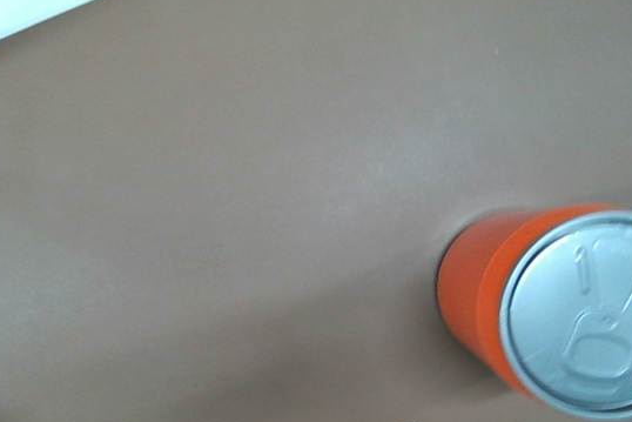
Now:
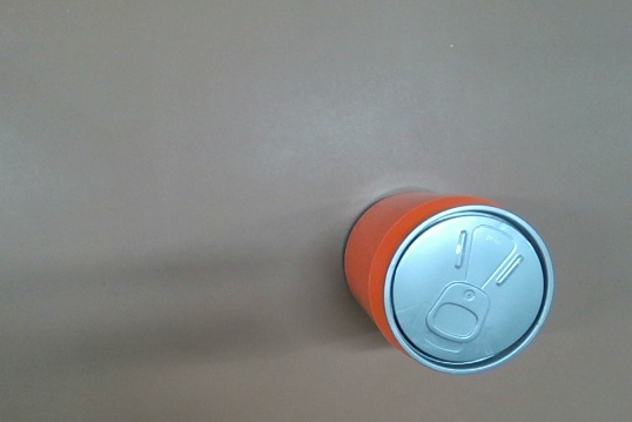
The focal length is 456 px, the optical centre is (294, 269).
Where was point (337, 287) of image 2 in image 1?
[439, 336]
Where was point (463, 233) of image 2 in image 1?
[581, 251]
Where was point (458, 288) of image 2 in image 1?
[593, 317]
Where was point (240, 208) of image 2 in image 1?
[314, 277]
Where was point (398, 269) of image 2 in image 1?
[513, 308]
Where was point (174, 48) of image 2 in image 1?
[214, 138]
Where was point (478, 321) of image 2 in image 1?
[631, 350]
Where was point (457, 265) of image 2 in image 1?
[584, 289]
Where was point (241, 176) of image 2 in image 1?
[308, 244]
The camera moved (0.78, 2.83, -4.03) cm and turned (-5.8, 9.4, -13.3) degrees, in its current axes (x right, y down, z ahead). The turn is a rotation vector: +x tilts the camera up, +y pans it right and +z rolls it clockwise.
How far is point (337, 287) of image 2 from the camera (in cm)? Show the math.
Same point in image 1: (439, 336)
Lens distortion: small
Corrected for the turn = (439, 336) rotated by (5.8, -9.4, 13.3) degrees = (346, 310)
Disparity in y = 310 − 287 = 23 px
Pixels from centre = 310 − 269 = 41 px
Depth = (focal length × move down − pixels from centre × move ahead) ÷ disparity = (456 × 2.83 − 41 × (-4.03)) ÷ 23 = (1290.48 − (-165.23)) ÷ 23 = 1455.71 ÷ 23 = 63.3 cm
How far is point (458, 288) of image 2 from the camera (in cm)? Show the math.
Same point in image 1: (593, 317)
Lens distortion: small
Corrected for the turn = (593, 317) rotated by (5.8, -9.4, 13.3) degrees = (482, 322)
Disparity in y = 322 − 288 = 34 px
Pixels from centre = 322 − 269 = 53 px
Depth = (focal length × move down − pixels from centre × move ahead) ÷ disparity = (456 × 2.83 − 53 × (-4.03)) ÷ 34 = (1290.48 − (-213.59)) ÷ 34 = 1504.07 ÷ 34 = 44.2 cm
